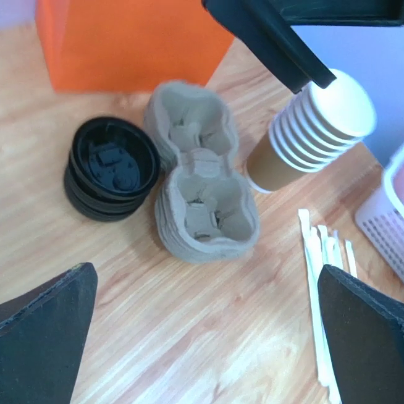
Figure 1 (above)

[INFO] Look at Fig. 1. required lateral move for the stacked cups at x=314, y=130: Right.
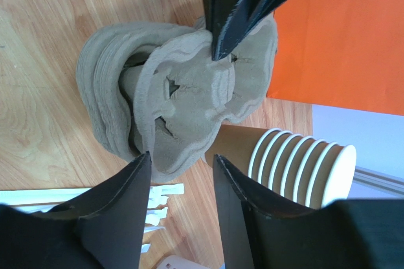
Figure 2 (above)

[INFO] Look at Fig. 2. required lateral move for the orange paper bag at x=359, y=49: Right.
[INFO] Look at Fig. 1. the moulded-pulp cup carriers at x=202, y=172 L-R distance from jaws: Left: 8 millimetres.
